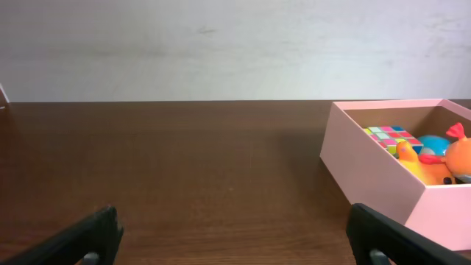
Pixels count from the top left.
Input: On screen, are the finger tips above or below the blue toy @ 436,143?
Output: below
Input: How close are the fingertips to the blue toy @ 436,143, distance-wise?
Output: approximately 38.6 centimetres
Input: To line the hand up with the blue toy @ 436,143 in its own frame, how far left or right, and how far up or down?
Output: right: 29.3 centimetres and down: 9.4 centimetres
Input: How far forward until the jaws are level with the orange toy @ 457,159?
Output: approximately 15.9 centimetres
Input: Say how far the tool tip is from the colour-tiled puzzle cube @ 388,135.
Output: approximately 36.0 centimetres
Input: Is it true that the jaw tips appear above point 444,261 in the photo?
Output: yes
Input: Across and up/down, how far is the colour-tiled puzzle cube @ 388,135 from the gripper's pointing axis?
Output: right: 23.5 centimetres and down: 9.2 centimetres
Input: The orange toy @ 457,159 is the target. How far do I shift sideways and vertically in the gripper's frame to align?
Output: right: 25.3 centimetres and down: 7.3 centimetres
